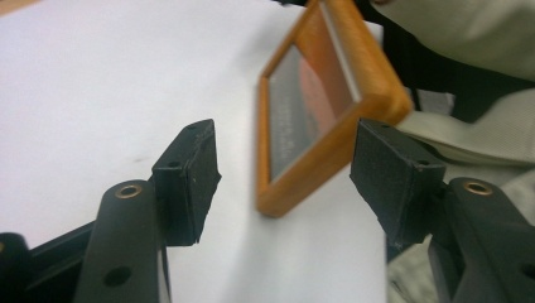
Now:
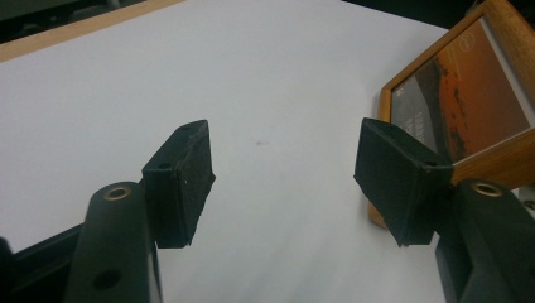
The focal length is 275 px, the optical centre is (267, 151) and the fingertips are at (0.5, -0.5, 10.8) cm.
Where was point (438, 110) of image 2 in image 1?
[299, 93]
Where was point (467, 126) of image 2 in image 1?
[318, 106]
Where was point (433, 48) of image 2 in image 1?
[291, 31]
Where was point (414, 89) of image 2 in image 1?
[283, 74]
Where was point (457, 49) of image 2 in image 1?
[308, 32]
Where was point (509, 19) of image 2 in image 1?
[337, 2]
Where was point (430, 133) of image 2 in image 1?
[295, 117]
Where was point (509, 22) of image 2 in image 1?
[336, 4]
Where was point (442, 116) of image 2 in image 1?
[301, 99]
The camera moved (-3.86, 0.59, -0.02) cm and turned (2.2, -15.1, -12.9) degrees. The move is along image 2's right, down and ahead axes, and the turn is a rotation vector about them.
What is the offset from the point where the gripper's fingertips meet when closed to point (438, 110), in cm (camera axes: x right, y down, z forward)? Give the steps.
In image 1: (299, 93)
Lens distortion: small
Corrected for the turn = (299, 93) rotated by (-2.2, 15.1, 12.9) degrees = (388, 118)
Disparity in x = 388 - 438 = -50 px
Pixels from centre = 388 - 267 = 121 px
Depth = (focal length * move right - pixels from centre * move ahead) / disparity = (275 * (-3.86) - 121 * (-0.02)) / (-50) = (-1061.5 - (-2.42)) / (-50) = -1059.08 / (-50) = 21.2 cm
Right of the camera = (x - centre x) * depth / focal length = (438 - 267) * 21.2 / 275 = 13.2 cm
Down from the camera = (y - centre y) * depth / focal length = (110 - 151) * 21.2 / 275 = -3.2 cm
From the fingertips = (right, down, depth) - fingertips = (13.2, -3.2, 21.2) - (0.5, -0.5, 10.8) = (12.7, -2.7, 10.4) cm
Between the fingers? no
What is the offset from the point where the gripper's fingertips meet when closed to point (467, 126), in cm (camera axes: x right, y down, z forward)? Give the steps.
In image 1: (318, 106)
Lens distortion: small
Corrected for the turn = (318, 106) rotated by (-2.2, 15.1, 12.9) degrees = (406, 135)
Disparity in x = 406 - 467 = -61 px
Pixels from centre = 406 - 267 = 139 px
Depth = (focal length * move right - pixels from centre * move ahead) / disparity = (275 * (-3.86) - 139 * (-0.02)) / (-61) = (-1061.5 - (-2.78)) / (-61) = -1058.72 / (-61) = 17.4 cm
Right of the camera = (x - centre x) * depth / focal length = (467 - 267) * 17.4 / 275 = 12.7 cm
Down from the camera = (y - centre y) * depth / focal length = (126 - 151) * 17.4 / 275 = -1.6 cm
From the fingertips = (right, down, depth) - fingertips = (12.7, -1.6, 17.4) - (0.5, -0.5, 10.8) = (12.2, -1.1, 6.6) cm
Between the fingers? no
